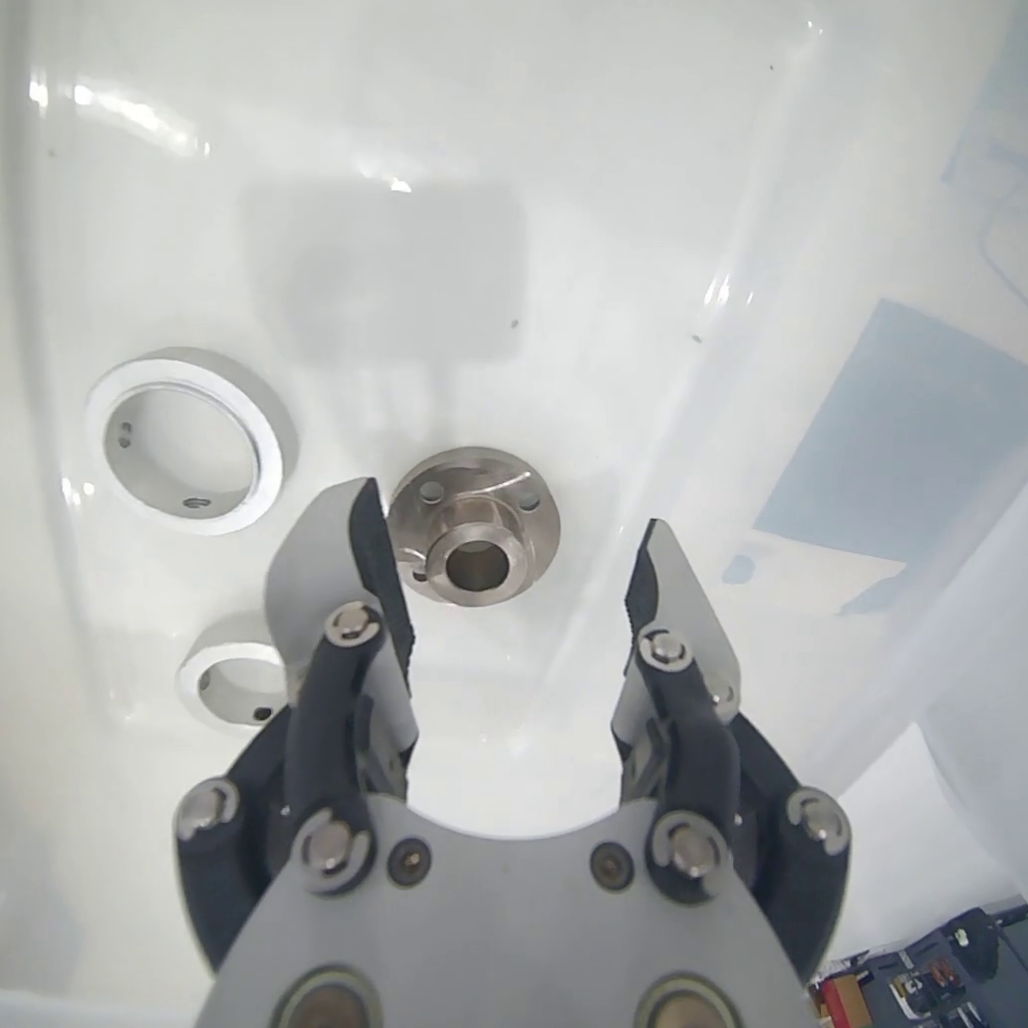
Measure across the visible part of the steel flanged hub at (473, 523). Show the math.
Actual size ≈ 4.9 cm
Opposite edges: (454, 449), (495, 603)
Apparent size = √((495 - 454)² + (603 - 449)²) = 159 px
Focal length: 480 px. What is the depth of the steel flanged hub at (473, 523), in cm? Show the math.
Distance = focal length × actual size / apparent size = 480 × 4.9 / 159 = 14.8 cm
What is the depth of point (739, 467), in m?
0.161
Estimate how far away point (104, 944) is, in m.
0.285
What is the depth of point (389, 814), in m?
0.064
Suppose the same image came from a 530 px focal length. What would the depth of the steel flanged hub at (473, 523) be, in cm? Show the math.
Distance = focal length × actual size / apparent size = 530 × 4.9 / 159 = 16.3 cm
